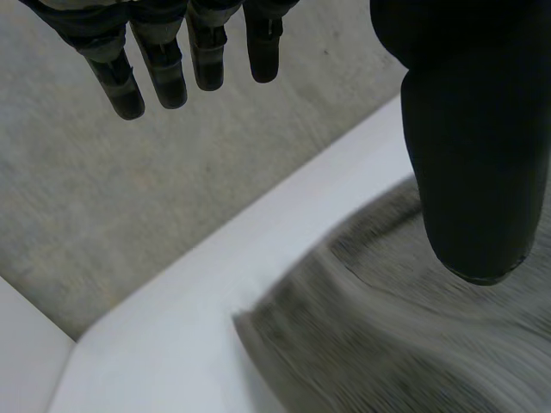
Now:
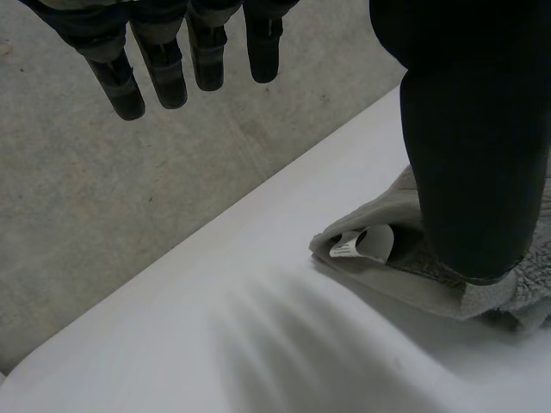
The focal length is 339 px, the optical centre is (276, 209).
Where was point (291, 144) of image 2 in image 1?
[350, 111]
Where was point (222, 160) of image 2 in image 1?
[279, 128]
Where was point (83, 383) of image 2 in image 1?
[158, 350]
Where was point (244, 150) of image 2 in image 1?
[301, 117]
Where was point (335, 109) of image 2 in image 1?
[397, 72]
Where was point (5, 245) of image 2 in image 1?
[70, 215]
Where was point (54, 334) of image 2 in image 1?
[117, 303]
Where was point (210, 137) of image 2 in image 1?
[267, 103]
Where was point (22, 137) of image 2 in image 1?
[83, 105]
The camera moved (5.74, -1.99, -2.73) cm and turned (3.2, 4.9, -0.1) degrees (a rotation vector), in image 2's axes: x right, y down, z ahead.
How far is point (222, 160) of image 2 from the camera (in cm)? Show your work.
In image 1: (279, 128)
Lens distortion: small
Corrected for the turn = (279, 128) rotated by (-3.2, -4.9, 0.1) degrees = (250, 148)
Parallax in x = 250 − 222 = 28 px
Pixels from centre = 250 − 276 = -26 px
Depth = (focal length × move right − pixels from centre × move ahead) / parallax = (339 × 5.74 − (-26) × (-2.73)) / 28 = (1945.86 − 70.98) / 28 = 1874.88 / 28 = 67.0 cm
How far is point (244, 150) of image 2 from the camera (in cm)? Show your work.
In image 1: (301, 117)
Lens distortion: small
Corrected for the turn = (301, 117) rotated by (-3.2, -4.9, 0.1) degrees = (272, 137)
Parallax in x = 272 − 244 = 28 px
Pixels from centre = 272 − 276 = -4 px
Depth = (focal length × move right − pixels from centre × move ahead) / parallax = (339 × 5.74 − (-4) × (-2.73)) / 28 = (1945.86 − 10.92) / 28 = 1934.94 / 28 = 69.1 cm
